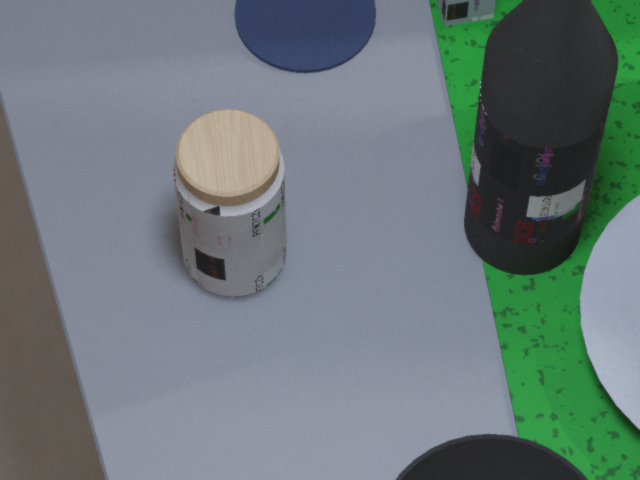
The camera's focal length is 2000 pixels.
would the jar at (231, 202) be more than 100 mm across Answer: no
